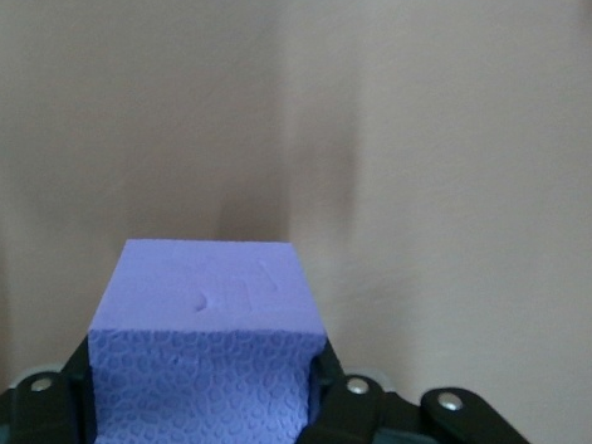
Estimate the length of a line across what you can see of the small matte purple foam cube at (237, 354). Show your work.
Actual size ≈ 5.9 cm
Edges: (91, 354), (317, 354)
Size in pixels = 317 - 91 = 226 px
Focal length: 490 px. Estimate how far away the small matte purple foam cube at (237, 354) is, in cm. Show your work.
Distance from the camera = focal length · actual size / size in pixels = 490 · 5.9 / 226 = 12.8 cm
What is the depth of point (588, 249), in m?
0.191
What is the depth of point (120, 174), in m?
0.200
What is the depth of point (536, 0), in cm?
18.2
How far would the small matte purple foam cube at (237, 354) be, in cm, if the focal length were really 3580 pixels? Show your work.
Distance from the camera = focal length · actual size / size in pixels = 3580 · 5.9 / 226 = 93.5 cm
